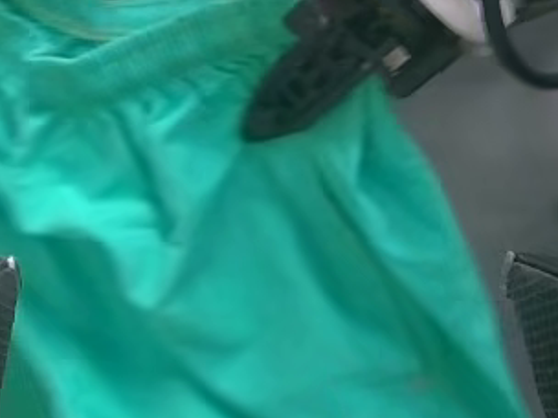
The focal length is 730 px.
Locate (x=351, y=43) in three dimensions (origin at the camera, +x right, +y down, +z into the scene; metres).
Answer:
(0.027, -0.062, 0.276)

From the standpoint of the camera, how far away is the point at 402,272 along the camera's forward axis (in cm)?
30.0

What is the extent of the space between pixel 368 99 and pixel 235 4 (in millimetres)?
65

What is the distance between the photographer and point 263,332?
30.8 cm

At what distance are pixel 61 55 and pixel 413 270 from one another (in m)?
0.171

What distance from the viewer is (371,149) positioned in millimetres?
299

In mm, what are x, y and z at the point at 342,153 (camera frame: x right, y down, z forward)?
(25, -22, 296)

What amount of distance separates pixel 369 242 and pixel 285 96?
0.224 feet

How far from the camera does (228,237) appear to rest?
306 millimetres

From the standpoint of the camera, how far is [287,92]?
0.950ft

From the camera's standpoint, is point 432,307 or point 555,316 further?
point 432,307

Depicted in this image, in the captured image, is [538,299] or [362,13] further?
[362,13]

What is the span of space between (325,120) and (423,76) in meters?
0.041

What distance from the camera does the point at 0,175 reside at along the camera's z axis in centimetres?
29.1

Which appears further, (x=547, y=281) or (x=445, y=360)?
(x=445, y=360)

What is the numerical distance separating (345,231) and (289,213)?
0.025 m

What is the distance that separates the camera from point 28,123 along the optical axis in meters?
0.297

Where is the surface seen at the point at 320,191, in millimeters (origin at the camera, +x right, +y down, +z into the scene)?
(17, -7, 304)

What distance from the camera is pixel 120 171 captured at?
0.302 meters

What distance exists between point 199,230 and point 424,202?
3.63 inches

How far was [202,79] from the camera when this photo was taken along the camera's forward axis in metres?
0.302
